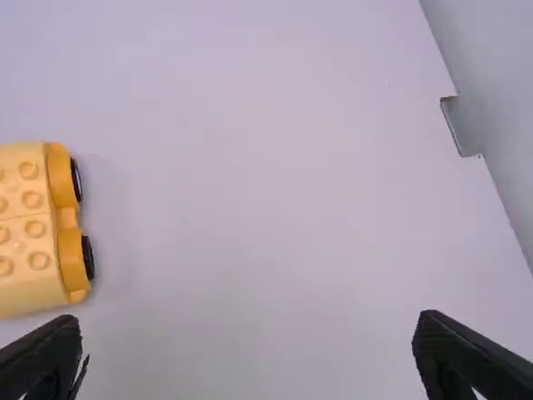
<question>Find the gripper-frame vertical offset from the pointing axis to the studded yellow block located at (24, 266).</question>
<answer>29mm down</answer>
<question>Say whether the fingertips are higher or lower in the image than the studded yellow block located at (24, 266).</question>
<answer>lower</answer>
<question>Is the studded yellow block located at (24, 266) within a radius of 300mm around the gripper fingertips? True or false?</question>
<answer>true</answer>
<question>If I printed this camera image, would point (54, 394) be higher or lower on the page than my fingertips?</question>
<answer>lower</answer>
